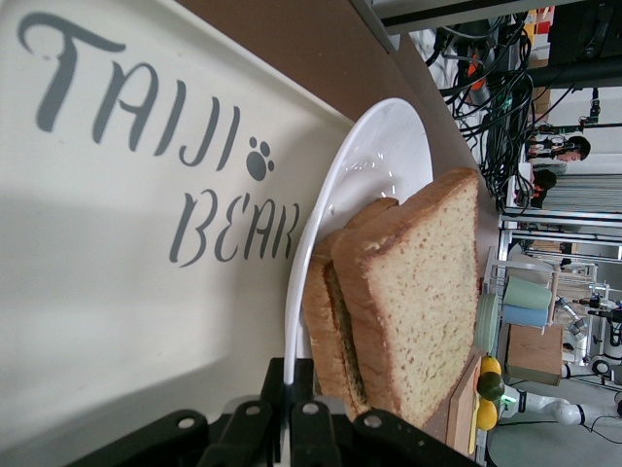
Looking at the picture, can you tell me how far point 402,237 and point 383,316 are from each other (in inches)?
1.46

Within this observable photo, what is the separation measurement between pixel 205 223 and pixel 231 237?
1.7 centimetres

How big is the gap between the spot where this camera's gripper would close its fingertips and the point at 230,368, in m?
0.029

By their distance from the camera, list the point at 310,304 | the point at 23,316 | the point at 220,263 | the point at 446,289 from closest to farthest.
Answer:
the point at 23,316, the point at 220,263, the point at 310,304, the point at 446,289

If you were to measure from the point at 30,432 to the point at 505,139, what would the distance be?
1061 mm

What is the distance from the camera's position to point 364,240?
0.165 meters

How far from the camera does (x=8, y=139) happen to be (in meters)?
0.094

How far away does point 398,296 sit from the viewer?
18.0 cm

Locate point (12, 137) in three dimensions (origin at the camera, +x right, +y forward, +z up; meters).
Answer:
(-0.077, 0.095, 0.025)

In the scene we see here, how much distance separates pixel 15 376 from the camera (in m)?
0.099

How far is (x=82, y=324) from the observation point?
113mm

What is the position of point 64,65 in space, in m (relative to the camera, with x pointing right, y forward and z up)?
(-0.069, 0.103, 0.048)

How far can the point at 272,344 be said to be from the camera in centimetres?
19.9

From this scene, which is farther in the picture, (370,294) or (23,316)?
(370,294)

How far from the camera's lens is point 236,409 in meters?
0.118

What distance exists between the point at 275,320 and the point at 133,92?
125 mm

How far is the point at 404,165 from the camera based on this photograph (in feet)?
0.837

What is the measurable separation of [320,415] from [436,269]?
0.118 m

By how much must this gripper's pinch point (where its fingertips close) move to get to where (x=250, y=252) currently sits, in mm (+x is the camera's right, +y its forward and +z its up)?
(-20, 13, 55)

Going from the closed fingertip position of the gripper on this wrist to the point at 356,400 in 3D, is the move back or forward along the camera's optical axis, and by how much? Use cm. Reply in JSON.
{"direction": "forward", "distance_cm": 3.6}

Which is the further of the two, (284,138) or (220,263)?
(284,138)

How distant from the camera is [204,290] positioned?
0.508ft

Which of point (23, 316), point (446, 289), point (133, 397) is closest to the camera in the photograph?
point (23, 316)

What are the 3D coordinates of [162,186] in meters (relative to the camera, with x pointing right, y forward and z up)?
(-0.054, 0.134, 0.018)

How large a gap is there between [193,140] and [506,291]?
104.3 cm

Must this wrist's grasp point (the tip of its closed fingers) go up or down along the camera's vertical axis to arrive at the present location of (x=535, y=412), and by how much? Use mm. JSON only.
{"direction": "down", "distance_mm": 1017}

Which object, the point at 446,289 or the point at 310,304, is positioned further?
the point at 446,289
